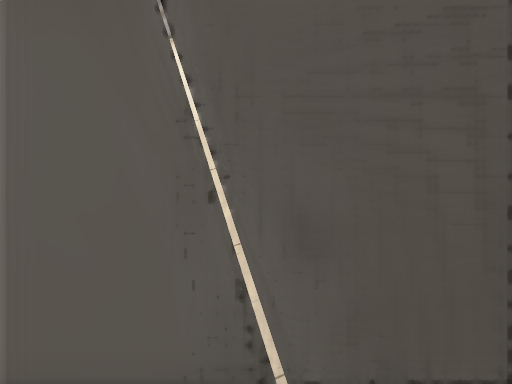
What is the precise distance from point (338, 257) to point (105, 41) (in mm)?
128

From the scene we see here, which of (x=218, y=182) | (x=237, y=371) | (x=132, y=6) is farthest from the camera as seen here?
(x=218, y=182)

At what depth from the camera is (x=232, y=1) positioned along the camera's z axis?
0.11 metres

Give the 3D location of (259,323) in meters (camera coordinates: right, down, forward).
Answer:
(0.024, 0.892, 1.543)

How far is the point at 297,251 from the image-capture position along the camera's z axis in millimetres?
141

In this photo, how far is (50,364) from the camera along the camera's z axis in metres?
0.03

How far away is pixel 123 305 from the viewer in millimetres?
47

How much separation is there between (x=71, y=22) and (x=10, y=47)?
0.131ft

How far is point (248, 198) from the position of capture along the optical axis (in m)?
0.31

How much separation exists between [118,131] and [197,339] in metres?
0.08

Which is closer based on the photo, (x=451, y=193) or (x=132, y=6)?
(x=451, y=193)

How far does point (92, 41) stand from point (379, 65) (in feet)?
0.30

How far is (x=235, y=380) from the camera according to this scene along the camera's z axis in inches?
5.49

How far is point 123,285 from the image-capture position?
0.162 ft

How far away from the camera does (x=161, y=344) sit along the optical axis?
5.8 centimetres

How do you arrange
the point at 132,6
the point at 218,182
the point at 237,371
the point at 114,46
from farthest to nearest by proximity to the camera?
the point at 218,182 → the point at 132,6 → the point at 237,371 → the point at 114,46

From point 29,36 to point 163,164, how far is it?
0.09m

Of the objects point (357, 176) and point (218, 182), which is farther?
point (218, 182)

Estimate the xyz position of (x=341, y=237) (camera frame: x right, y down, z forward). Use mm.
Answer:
(29, 15, 77)

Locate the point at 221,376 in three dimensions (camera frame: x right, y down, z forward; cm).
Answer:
(-1.6, 8.8, 10.9)

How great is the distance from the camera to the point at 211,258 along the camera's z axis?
210 mm

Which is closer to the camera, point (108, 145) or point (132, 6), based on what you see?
point (108, 145)

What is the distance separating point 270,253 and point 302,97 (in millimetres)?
219
